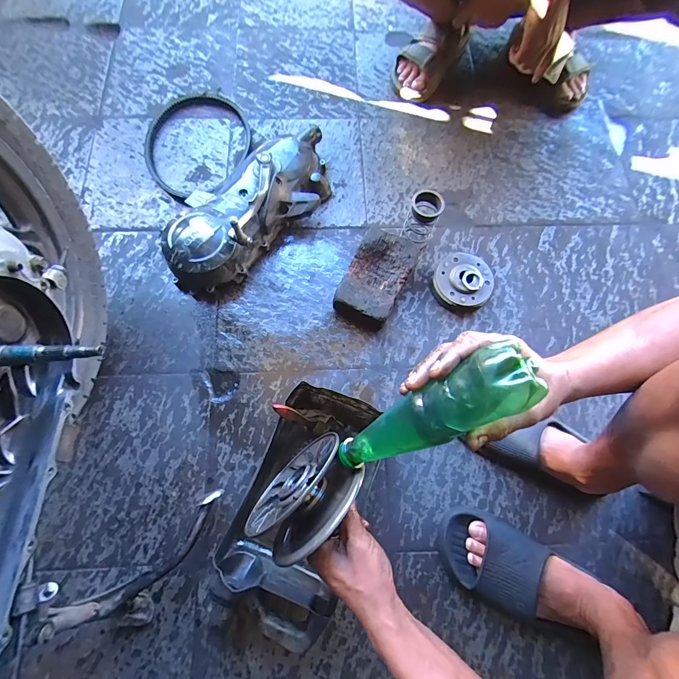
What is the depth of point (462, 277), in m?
0.63
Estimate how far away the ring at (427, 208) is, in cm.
59.3
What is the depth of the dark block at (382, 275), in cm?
63.3
